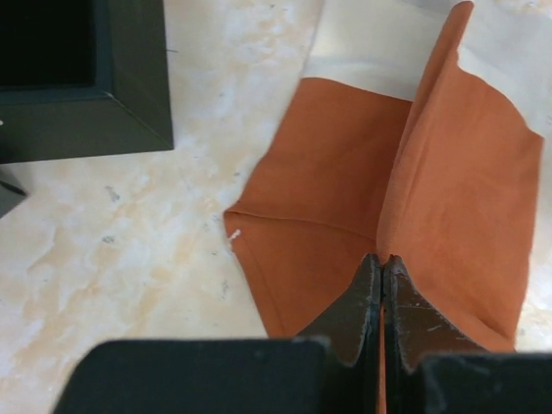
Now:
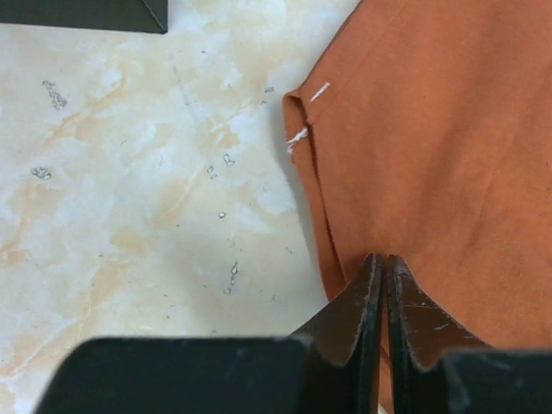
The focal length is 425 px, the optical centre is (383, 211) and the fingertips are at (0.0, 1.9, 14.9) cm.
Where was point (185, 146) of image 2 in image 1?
[189, 214]
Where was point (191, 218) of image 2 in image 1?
[197, 256]
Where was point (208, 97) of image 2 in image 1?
[201, 183]
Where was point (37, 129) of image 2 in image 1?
[104, 215]
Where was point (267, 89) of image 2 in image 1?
[235, 174]
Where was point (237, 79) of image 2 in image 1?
[217, 171]
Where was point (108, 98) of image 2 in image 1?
[143, 191]
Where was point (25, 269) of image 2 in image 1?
[102, 297]
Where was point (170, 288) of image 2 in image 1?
[187, 300]
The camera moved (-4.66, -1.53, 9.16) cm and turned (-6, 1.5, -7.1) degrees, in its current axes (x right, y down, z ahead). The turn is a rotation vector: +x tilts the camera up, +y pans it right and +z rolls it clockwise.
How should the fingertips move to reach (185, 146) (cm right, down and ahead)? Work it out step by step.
In image 1: (189, 214)
Lens distortion: small
Corrected for the turn = (189, 214) rotated by (6, -1.5, 7.1) degrees = (178, 144)
Disparity in x = 178 - 185 = -7 px, too small to triangulate
Depth by eye ≈ 14.4 cm
Right of the camera = (x - centre x) · depth / focal length = (185 - 383) · 14.4 / 425 = -6.7 cm
Down from the camera = (y - centre y) · depth / focal length = (146 - 211) · 14.4 / 425 = -2.2 cm
Offset = (right, down, depth) - fingertips = (-6.7, -2.2, 14.4) - (0.0, 1.9, 14.9) = (-6.7, -4.1, -0.5) cm
If I closed now, would that point be between the fingertips? no
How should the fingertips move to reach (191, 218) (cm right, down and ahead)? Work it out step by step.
In image 1: (197, 256)
Lens distortion: small
Corrected for the turn = (197, 256) rotated by (6, -1.5, 7.1) degrees = (183, 188)
Disparity in y = 188 - 218 = -30 px
Pixels from centre = 188 - 211 = -23 px
Depth = (focal length · move down - pixels from centre · move ahead) / disparity = (425 · (-1.53) - (-23) · 9.16) / (-30) = (-650.25 - (-210.68)) / (-30) = -439.57 / (-30) = 14.7 cm
Right of the camera = (x - centre x) · depth / focal length = (191 - 383) · 14.7 / 425 = -6.6 cm
Down from the camera = (y - centre y) · depth / focal length = (218 - 211) · 14.7 / 425 = 0.2 cm
Offset = (right, down, depth) - fingertips = (-6.6, 0.2, 14.7) - (0.0, 1.9, 14.9) = (-6.6, -1.7, -0.2) cm
If I closed now, would that point be between the fingertips? no
